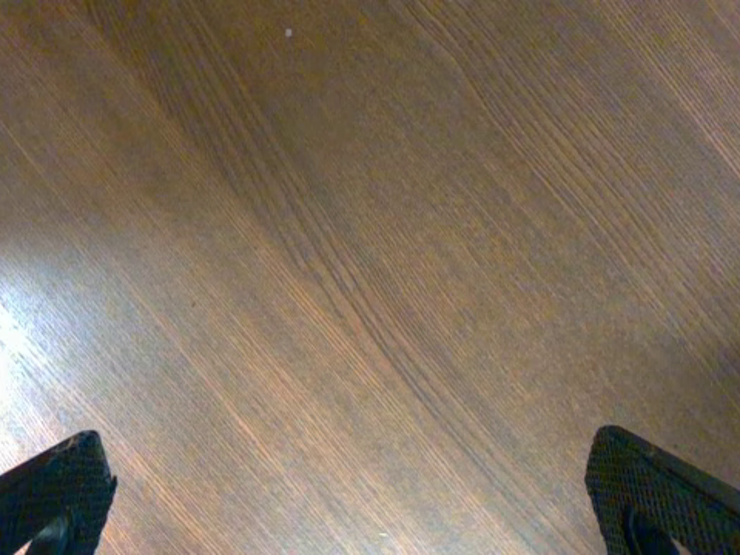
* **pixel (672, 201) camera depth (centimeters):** 35
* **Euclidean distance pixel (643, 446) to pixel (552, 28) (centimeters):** 34
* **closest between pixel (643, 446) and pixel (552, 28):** pixel (643, 446)
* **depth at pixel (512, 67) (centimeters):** 35
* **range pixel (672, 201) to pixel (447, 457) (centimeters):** 23
